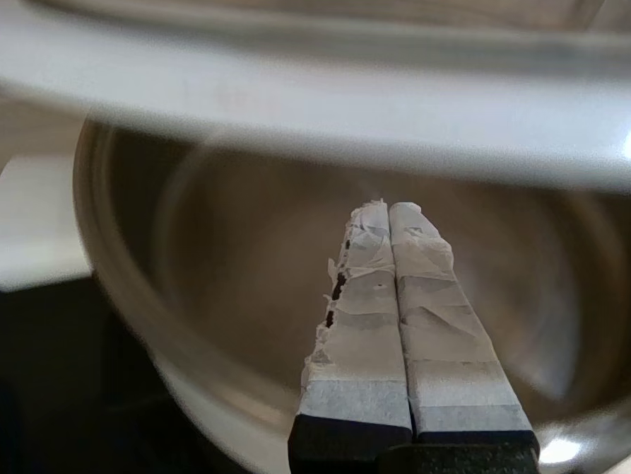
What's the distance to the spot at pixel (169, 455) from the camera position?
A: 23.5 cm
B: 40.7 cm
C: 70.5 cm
A
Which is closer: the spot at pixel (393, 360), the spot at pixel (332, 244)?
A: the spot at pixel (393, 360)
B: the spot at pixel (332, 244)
A
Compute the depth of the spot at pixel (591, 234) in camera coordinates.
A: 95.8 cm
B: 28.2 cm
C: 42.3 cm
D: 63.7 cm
B
